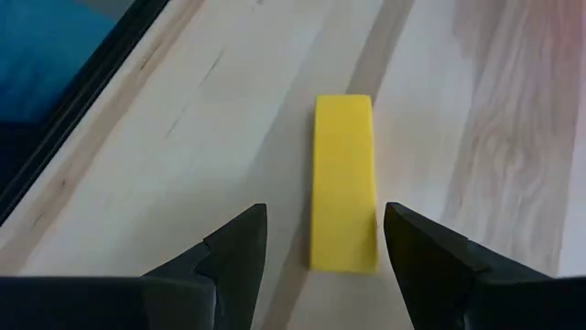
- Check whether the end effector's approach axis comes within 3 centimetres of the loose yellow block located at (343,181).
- Yes
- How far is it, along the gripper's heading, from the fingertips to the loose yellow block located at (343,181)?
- 0.012 metres
